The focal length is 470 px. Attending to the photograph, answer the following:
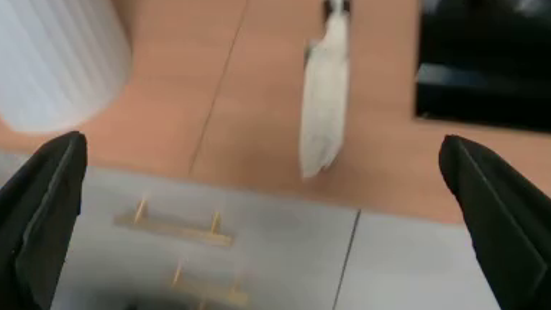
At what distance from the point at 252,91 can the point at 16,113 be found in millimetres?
228

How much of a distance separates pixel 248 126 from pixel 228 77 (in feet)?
0.215

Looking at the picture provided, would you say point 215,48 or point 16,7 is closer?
point 16,7

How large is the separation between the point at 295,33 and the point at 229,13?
82mm

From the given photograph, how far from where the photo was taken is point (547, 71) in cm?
47.1

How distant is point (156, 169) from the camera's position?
432 mm

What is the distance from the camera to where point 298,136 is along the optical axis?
0.444 m

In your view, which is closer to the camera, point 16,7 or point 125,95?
point 16,7

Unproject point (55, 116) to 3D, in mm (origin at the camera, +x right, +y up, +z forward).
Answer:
(-213, 38, 435)

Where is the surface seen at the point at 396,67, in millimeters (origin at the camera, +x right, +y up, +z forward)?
(119, 88, 481)

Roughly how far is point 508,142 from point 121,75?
373mm

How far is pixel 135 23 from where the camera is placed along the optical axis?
1.729ft

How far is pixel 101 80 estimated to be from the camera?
449 mm

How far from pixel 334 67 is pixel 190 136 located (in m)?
0.157

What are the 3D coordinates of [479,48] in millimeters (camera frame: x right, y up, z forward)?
(202, 106, 487)

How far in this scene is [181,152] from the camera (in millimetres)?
440

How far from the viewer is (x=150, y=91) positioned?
0.477 m

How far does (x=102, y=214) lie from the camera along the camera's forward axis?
60.0 centimetres

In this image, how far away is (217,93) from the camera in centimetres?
47.3

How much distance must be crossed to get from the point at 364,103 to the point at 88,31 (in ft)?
0.875

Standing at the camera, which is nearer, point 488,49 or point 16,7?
point 16,7
